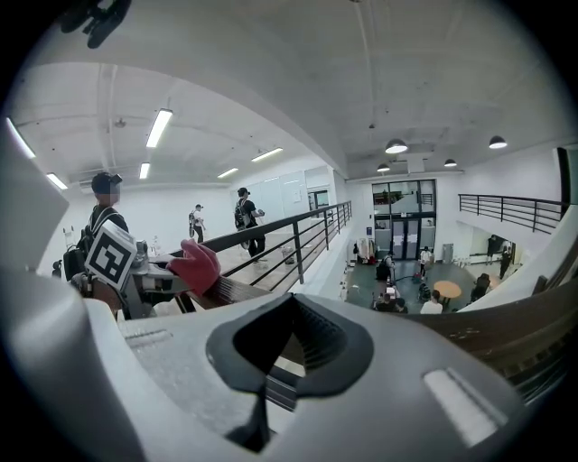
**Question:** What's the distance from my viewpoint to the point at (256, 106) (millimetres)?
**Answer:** Around 1003 mm

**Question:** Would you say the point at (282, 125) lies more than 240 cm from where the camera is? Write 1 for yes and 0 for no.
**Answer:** 0

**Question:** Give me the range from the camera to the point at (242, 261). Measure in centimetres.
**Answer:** Around 307.3 cm

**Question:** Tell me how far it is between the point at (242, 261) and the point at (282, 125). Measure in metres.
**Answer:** Around 2.833 m

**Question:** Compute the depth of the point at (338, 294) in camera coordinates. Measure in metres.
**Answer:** Around 3.200 m

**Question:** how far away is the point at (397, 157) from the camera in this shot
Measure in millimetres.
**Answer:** Around 4402 mm

